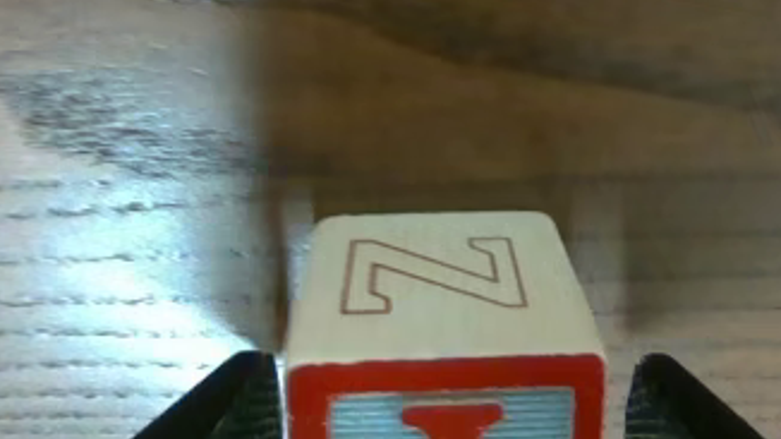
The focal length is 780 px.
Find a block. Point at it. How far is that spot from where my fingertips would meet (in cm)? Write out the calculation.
Where the fingertips would meet: pixel (439, 394), depth ~ 9.5 cm
Block: pixel (444, 344), depth ~ 7.1 cm
Forward = object depth - fingertip depth = 7.1 - 9.5 = -2.4 cm
Right of the fingertips ~ 0.1 cm
Down from the fingertips ~ -1.3 cm
Total distance = sqrt(forward**2 + right**2 + down**2) = sqrt((-2.4)**2 + 0.1**2 + (-1.3)**2) = 2.7 cm
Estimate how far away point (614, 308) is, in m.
0.10
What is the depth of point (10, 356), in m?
0.10
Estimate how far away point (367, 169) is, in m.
0.10
